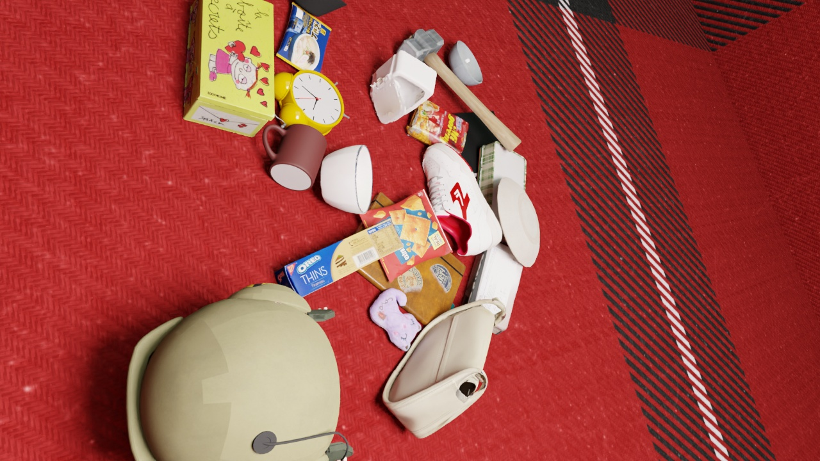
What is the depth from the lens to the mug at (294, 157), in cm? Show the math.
Edges: (296, 124), (296, 190)
Physical size across the view ~ 10.7 cm
Size in pixels = 190 - 124 = 66 px
Focal length ~ 590 px
Depth = focal length * physical size / size in pixels = 590 * 10.7 / 66 = 95.7 cm
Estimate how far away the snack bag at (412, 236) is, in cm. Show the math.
Edges: (372, 208), (402, 273)
Physical size across the view ~ 13.0 cm
Size in pixels = sqrt((402 - 372)**2 + (273 - 208)**2) = 72 px
Depth = focal length * physical size / size in pixels = 590 * 13.0 / 72 = 106.5 cm
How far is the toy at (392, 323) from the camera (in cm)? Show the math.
Edges: (378, 295), (415, 336)
Physical size across the view ~ 9.5 cm
Size in pixels = sqrt((415 - 378)**2 + (336 - 295)**2) = 55 px
Depth = focal length * physical size / size in pixels = 590 * 9.5 / 55 = 101.9 cm
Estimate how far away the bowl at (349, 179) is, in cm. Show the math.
Edges: (355, 145), (355, 214)
Physical size across the view ~ 11.6 cm
Size in pixels = 214 - 145 = 69 px
Depth = focal length * physical size / size in pixels = 590 * 11.6 / 69 = 99.2 cm
